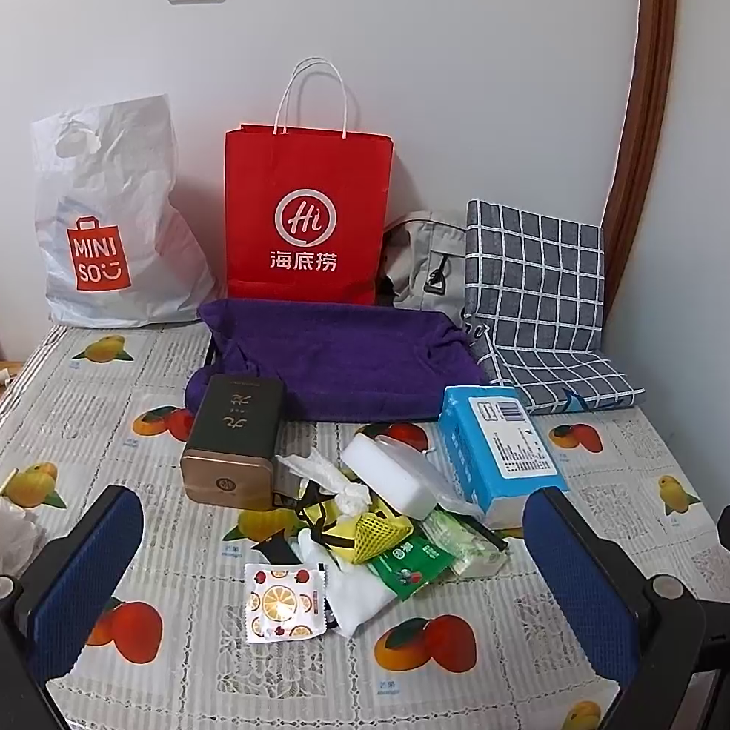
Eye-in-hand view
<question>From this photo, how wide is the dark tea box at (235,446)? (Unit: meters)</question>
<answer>About 0.076 m.</answer>
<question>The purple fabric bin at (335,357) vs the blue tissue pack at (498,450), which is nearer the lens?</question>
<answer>The blue tissue pack sits closer.</answer>
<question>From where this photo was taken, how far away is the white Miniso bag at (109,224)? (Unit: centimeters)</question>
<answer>The white Miniso bag at (109,224) sits about 49.6 cm away.</answer>
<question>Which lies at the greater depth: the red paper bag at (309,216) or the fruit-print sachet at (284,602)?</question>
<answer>Looks like the red paper bag.</answer>
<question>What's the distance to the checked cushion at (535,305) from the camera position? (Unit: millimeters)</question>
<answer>I'd estimate 639 mm.</answer>
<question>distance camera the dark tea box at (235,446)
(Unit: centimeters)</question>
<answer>Depth: 38.0 cm.</answer>
